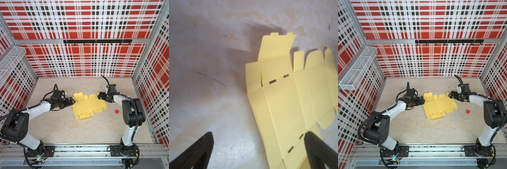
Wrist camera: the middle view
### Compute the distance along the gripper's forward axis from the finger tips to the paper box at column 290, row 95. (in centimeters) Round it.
The paper box at column 290, row 95 is 12 cm ahead.

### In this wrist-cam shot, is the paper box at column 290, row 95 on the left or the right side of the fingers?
For the paper box at column 290, row 95, it's right.

